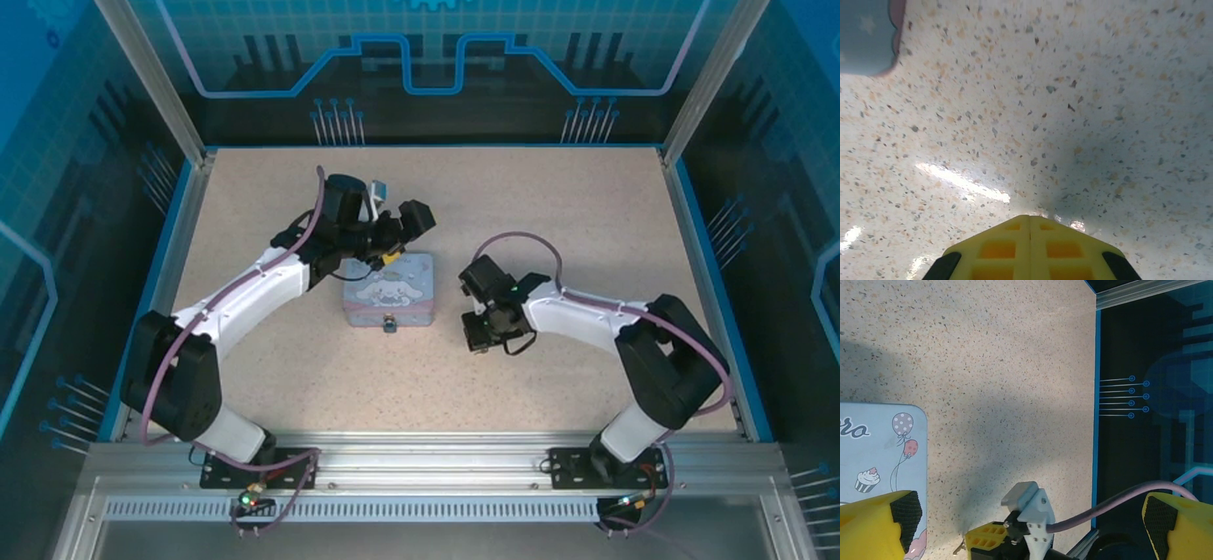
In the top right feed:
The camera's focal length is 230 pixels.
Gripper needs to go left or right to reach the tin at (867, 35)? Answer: Left, as far as I can tell.
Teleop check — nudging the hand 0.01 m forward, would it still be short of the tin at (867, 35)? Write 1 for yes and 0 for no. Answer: 1
